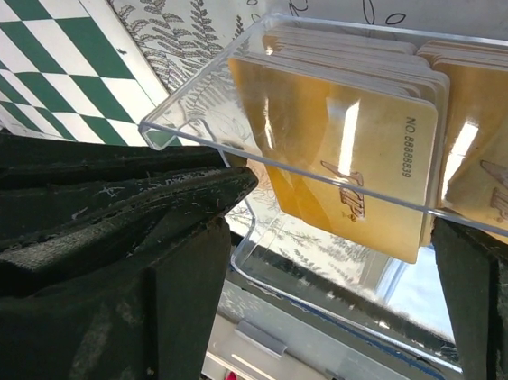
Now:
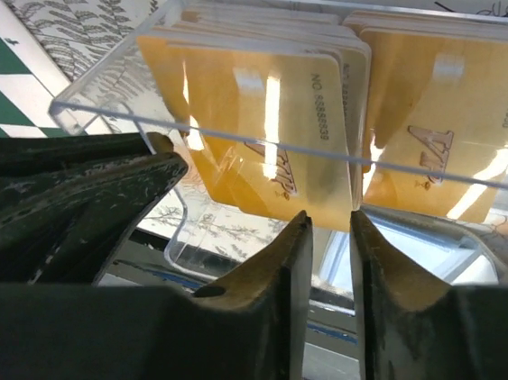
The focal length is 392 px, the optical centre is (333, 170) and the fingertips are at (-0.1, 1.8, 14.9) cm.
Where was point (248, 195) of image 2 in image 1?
[314, 210]
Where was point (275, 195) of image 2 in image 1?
[341, 215]
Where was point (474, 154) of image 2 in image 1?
out of view
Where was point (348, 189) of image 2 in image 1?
[418, 224]
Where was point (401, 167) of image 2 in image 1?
[470, 200]
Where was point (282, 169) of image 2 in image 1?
[354, 194]
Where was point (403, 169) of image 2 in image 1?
[473, 202]
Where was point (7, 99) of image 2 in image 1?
[115, 99]
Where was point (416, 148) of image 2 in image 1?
[488, 183]
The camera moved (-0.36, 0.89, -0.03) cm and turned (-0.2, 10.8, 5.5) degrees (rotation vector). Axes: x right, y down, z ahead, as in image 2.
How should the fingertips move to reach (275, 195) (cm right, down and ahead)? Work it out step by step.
Same point in image 1: (341, 215)
Lens distortion: small
Without the rotation = (341, 215) rotated by (0.2, -10.8, -5.5) degrees = (271, 217)
Disparity in y = 217 - 195 = 22 px
Pixels from centre = 217 - 170 = 47 px
Depth = (focal length * move down - pixels from centre * move ahead) / disparity = (392 * 0.89 - 47 * (-0.03)) / 22 = (348.88 - (-1.41)) / 22 = 350.29 / 22 = 15.9 cm
Right of the camera = (x - centre x) * depth / focal length = (275 - 333) * 15.9 / 392 = -2.4 cm
Down from the camera = (y - centre y) * depth / focal length = (195 - 170) * 15.9 / 392 = 1.0 cm
Offset = (right, down, depth) - fingertips = (-2.4, 1.0, 15.9) - (-0.1, 1.8, 14.9) = (-2.3, -0.8, 1.0) cm
Between the fingers? maybe
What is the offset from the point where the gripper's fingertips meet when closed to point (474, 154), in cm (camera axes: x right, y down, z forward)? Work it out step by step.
Same point in image 1: out of view, so can't triangulate
Depth by eye ~ 13.5 cm
Right of the camera = (x - centre x) * depth / focal length = (474 - 333) * 13.5 / 392 = 4.9 cm
Down from the camera = (y - centre y) * depth / focal length = (154 - 170) * 13.5 / 392 = -0.6 cm
Offset = (right, down, depth) - fingertips = (4.9, -0.6, 13.5) - (-0.1, 1.8, 14.9) = (5.0, -2.4, -1.4) cm
Between the fingers? no
